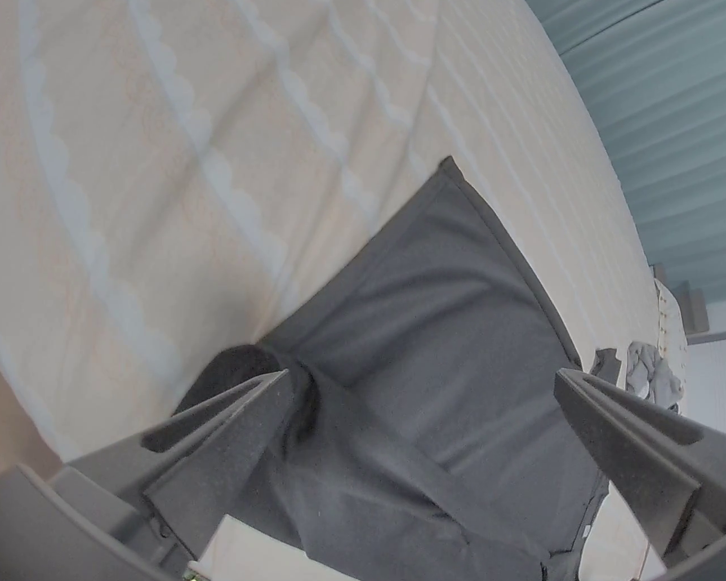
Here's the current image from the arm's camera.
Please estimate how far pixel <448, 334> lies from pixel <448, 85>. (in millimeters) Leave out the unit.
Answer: 268
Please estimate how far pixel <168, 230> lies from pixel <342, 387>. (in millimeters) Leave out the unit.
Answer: 122
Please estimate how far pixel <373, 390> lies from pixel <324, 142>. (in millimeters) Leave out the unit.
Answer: 161
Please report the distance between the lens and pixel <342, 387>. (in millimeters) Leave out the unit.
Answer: 168
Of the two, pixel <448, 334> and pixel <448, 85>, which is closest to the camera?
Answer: pixel <448, 334>
